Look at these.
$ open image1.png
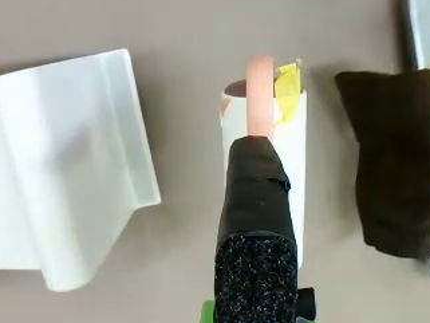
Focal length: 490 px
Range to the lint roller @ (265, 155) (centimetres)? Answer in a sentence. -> I'd say 17.4 cm.
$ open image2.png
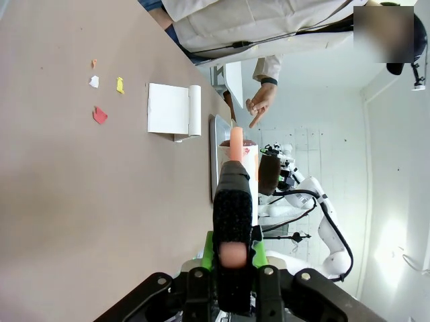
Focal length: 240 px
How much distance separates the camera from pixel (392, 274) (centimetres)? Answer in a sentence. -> It's about 227.9 cm away.
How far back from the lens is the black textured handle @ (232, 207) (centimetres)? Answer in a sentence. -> I'd estimate 10.4 cm.
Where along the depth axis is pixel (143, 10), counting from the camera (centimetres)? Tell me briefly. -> Depth: 42.3 cm.
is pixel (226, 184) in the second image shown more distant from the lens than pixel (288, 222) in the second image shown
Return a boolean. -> False
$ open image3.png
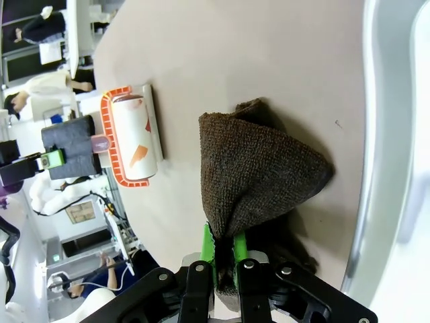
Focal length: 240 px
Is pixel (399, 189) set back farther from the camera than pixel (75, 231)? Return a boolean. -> False
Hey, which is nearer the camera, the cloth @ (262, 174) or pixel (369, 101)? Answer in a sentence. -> It looks like pixel (369, 101) is nearer.
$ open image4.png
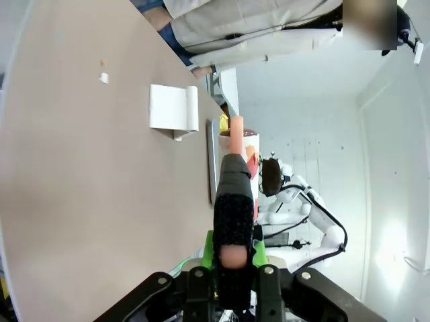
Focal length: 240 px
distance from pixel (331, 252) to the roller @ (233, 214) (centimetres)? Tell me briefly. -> Just about 108.5 cm.
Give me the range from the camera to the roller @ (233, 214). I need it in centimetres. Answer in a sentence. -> Its depth is about 11.2 cm.
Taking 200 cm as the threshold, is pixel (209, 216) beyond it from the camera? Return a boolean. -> False
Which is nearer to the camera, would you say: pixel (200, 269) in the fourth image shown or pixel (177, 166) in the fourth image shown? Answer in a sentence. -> Pixel (200, 269) in the fourth image shown is closer.
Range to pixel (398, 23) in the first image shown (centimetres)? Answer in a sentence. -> Its depth is about 46.0 cm.
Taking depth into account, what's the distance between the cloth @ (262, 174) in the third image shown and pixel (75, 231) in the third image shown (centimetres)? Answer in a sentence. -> They're about 638.2 cm apart.
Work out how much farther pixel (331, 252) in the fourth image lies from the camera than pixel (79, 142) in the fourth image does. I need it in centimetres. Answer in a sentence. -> Pixel (331, 252) in the fourth image is 67.1 cm farther back.
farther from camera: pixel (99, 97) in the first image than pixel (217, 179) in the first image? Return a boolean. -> False
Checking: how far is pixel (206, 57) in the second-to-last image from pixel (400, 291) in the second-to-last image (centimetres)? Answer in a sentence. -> The distance is about 23.0 cm.
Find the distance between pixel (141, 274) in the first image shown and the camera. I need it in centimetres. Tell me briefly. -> Estimated at 34.8 cm.
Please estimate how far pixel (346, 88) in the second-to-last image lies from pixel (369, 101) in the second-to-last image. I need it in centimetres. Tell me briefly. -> About 3.7 cm.
